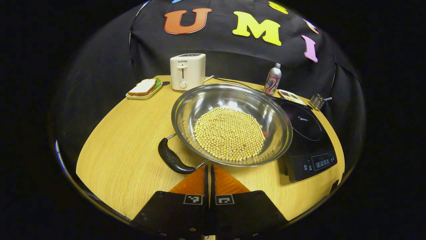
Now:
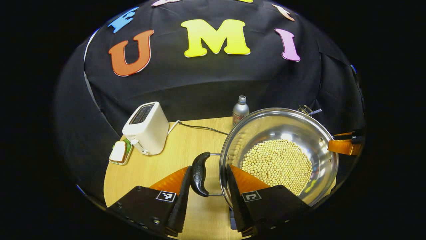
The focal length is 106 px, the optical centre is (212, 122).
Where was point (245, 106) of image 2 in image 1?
[279, 71]
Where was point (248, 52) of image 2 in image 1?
[279, 44]
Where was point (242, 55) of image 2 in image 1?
[275, 44]
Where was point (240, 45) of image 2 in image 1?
[274, 38]
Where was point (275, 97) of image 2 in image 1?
[294, 84]
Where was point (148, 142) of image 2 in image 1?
[194, 72]
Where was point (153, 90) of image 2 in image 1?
[197, 49]
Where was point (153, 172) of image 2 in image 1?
hidden
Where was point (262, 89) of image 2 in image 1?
[285, 74]
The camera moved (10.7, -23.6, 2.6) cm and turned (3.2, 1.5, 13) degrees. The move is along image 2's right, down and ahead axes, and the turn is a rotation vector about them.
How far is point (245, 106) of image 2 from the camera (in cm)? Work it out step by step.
In image 1: (279, 71)
Lens distortion: too large to triangulate
Estimated depth ~ 34.8 cm
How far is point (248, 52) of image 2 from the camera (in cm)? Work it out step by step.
In image 1: (279, 44)
Lens distortion: too large to triangulate
Estimated depth ~ 41.7 cm
